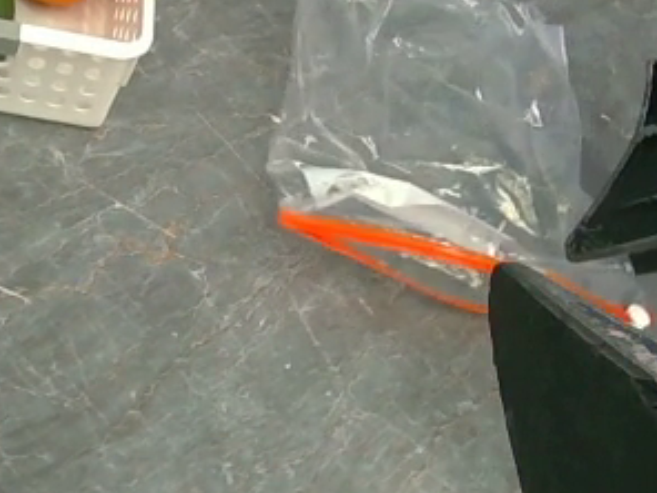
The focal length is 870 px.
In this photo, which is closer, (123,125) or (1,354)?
(1,354)

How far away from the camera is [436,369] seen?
0.505m

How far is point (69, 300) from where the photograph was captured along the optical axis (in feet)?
1.409

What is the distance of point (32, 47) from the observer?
1.339 feet

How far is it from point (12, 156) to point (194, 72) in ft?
0.440

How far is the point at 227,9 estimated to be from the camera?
1.882 ft

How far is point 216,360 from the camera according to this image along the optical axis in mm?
449

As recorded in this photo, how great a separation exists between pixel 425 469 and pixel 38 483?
0.199 m

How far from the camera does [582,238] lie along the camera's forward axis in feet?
1.674

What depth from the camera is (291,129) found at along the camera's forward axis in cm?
54.7

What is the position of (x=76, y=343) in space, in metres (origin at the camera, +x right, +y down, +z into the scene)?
(-0.124, 0.047, 0.421)

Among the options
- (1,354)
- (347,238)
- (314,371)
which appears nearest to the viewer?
(1,354)

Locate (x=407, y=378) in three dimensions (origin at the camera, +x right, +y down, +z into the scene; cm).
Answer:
(4.2, 7.2, 49.4)

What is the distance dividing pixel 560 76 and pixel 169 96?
0.327 meters

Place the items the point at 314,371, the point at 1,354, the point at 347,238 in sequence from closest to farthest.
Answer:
the point at 1,354, the point at 314,371, the point at 347,238

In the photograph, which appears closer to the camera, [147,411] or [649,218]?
[147,411]

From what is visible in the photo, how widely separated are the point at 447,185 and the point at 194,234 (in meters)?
0.186

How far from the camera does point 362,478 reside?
453 millimetres

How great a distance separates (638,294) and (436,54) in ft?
0.714

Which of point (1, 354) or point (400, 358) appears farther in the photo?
point (400, 358)

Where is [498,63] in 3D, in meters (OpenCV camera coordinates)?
(0.128, -0.140, 0.665)

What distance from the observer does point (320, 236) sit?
0.500 m

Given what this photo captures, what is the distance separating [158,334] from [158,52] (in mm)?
190
